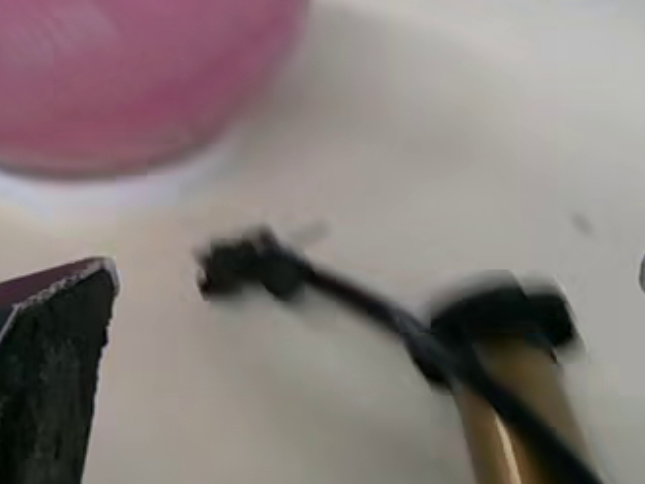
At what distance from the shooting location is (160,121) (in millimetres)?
253

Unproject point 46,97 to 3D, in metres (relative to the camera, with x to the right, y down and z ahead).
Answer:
(-0.084, -0.044, 0.232)

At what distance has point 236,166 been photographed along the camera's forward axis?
324 millimetres

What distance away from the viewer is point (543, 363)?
20.9cm

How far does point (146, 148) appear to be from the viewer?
26.5 centimetres

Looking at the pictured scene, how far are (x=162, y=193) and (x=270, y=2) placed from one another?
9.0cm

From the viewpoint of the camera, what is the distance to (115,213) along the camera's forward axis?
0.300 m

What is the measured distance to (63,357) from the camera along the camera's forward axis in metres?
0.083

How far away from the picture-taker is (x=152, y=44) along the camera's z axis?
231 millimetres

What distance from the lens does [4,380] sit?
6.9 centimetres

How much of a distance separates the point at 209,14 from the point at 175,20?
1.1cm

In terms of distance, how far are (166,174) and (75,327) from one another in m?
0.229

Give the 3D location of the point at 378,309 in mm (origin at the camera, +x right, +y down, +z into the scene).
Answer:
(17, 21, 241)

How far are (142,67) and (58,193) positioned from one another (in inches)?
3.75

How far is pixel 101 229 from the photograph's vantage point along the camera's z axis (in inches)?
11.54

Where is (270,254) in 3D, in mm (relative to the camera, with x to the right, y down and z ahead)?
(-18, 4, 257)
